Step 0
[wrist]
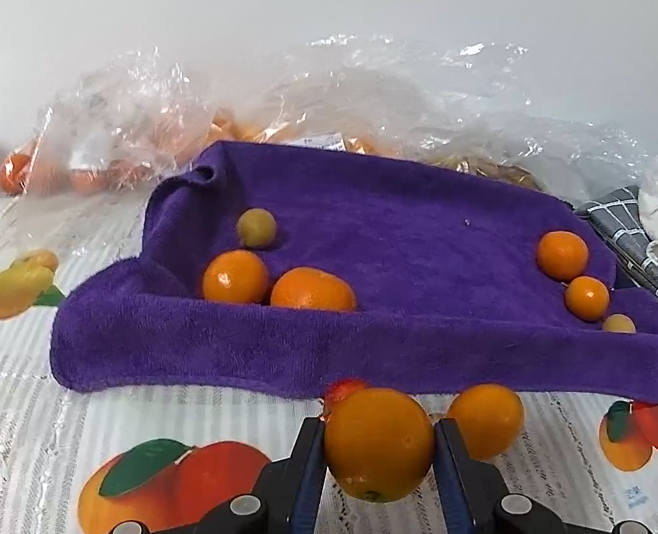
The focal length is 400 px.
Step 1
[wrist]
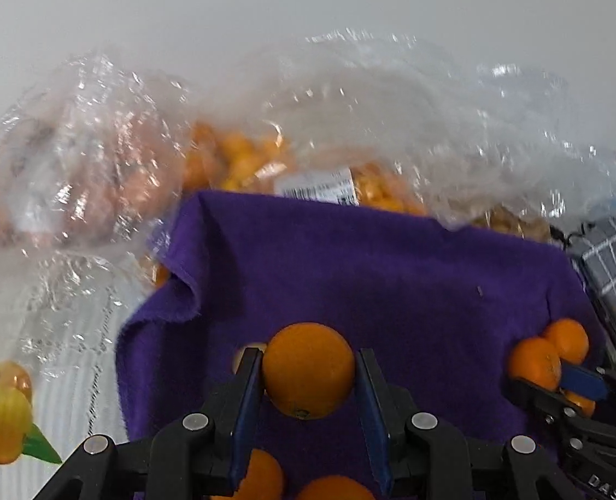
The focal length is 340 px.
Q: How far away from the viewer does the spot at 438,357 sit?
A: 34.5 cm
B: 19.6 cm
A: B
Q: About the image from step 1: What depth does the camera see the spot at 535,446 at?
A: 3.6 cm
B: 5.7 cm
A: B
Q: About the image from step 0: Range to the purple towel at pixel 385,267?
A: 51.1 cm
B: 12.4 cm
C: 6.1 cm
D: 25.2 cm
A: D
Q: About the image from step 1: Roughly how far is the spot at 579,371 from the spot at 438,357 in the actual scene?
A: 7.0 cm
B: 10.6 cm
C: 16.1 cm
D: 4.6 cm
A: B
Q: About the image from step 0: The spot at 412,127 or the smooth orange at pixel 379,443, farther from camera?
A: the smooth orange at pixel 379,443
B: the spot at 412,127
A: B
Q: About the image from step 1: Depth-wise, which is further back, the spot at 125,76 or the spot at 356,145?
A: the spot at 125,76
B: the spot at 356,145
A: B
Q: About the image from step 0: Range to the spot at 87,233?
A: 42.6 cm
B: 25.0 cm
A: B
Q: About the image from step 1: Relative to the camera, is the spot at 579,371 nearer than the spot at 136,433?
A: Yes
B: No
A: B
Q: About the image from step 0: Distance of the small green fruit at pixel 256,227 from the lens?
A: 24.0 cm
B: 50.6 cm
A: A
